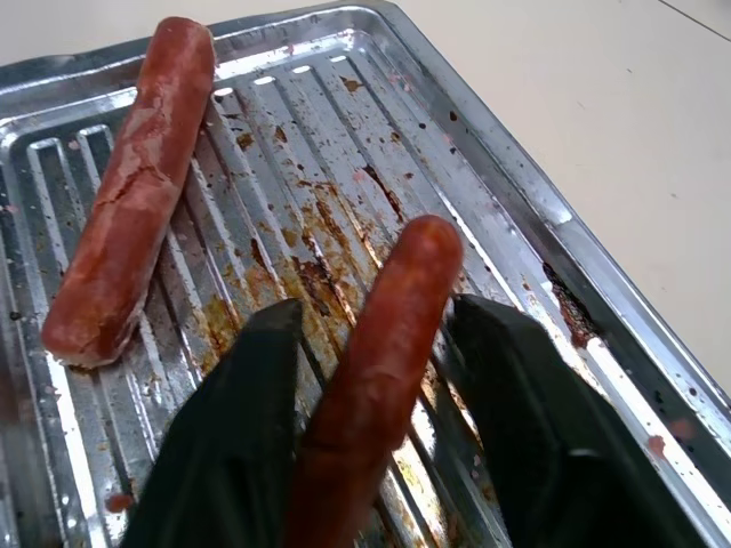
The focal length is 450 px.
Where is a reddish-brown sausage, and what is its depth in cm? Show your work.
Location: (361, 417)
Edges: (336, 370), (412, 406)
Span in pixels = √((412 − 336)² + (406 − 370)²) = 84 px
Actual span ≈ 1.6 cm
Distance from the camera = focal length × actual span ÷ span in pixels = 450 × 1.6 ÷ 84 = 8.6 cm
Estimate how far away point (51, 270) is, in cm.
10.0
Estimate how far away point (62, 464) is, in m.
0.084
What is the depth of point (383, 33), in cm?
13.7
